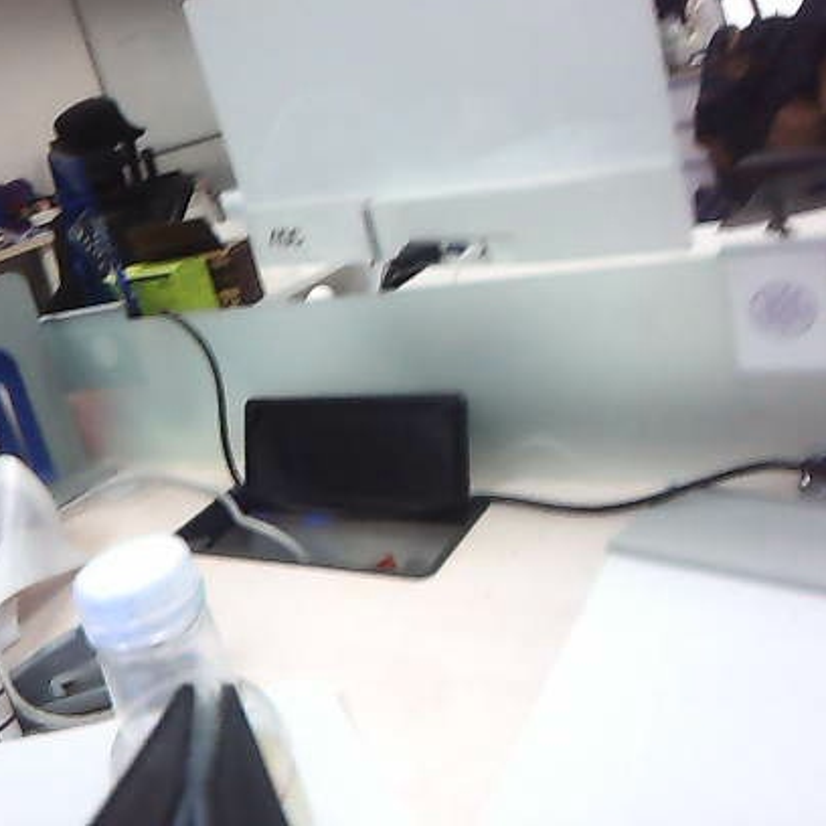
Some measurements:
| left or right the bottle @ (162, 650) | left |
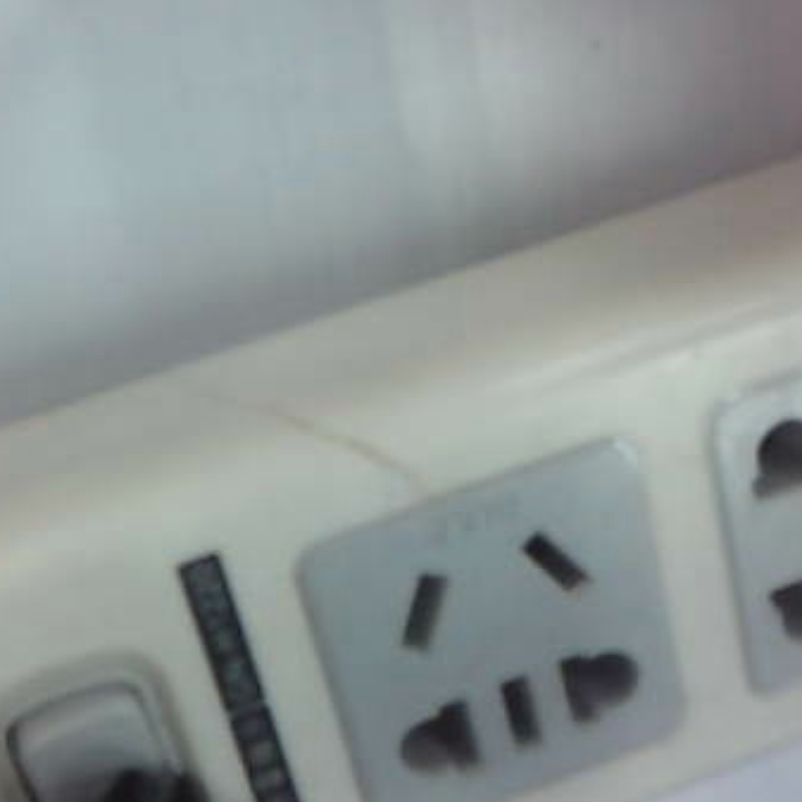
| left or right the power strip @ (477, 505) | right |
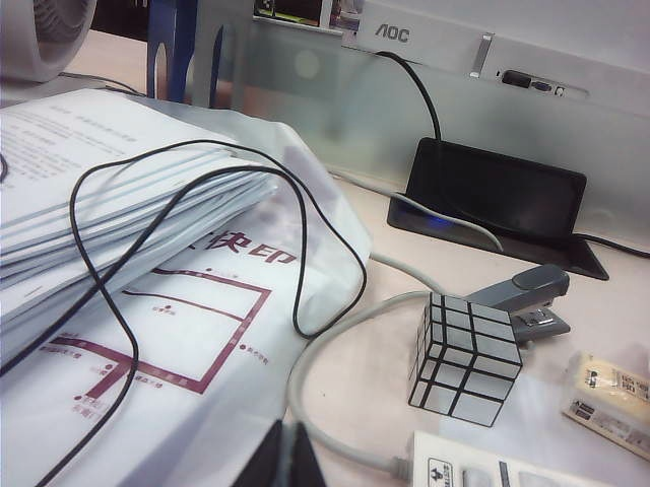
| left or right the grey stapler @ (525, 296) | right |
